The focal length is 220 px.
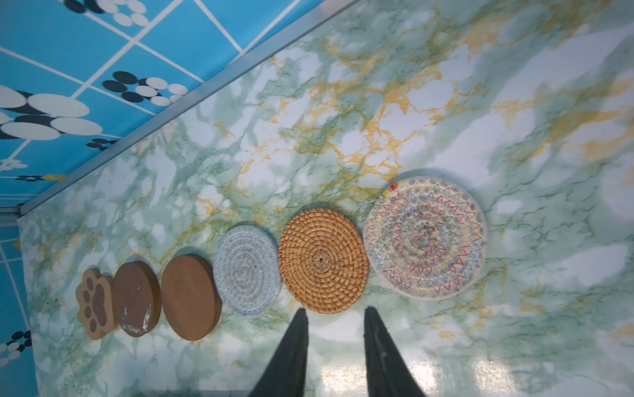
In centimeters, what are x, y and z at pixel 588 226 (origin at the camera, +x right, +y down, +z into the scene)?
(19.2, 2.4, 16.7)

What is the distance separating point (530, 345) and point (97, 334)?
632 millimetres

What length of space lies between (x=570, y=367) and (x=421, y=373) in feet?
0.37

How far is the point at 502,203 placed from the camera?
0.19 metres

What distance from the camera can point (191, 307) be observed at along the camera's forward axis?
0.995 ft

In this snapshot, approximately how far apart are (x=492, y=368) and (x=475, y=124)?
197mm

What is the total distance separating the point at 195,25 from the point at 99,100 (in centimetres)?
20.4

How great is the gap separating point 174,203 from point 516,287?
422 millimetres

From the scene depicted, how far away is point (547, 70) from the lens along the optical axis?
0.17m

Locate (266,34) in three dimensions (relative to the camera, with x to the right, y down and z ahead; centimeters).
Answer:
(-9.0, -19.5, 29.1)

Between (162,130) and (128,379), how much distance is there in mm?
394

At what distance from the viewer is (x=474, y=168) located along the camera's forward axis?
19.4 cm

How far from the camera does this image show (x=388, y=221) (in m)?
0.21

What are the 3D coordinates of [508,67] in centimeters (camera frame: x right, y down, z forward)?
(14.4, -9.8, 18.5)

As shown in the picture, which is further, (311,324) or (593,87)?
(311,324)

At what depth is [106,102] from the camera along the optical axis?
33.2 cm

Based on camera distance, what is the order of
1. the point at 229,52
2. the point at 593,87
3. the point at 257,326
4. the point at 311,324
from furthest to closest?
the point at 229,52, the point at 257,326, the point at 311,324, the point at 593,87

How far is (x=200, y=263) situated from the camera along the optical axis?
0.30 m

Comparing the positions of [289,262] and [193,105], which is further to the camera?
[193,105]

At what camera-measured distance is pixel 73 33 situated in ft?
0.78

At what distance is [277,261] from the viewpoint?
260mm

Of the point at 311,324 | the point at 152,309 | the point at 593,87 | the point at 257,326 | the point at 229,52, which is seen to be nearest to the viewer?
the point at 593,87

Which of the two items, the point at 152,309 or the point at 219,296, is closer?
the point at 219,296
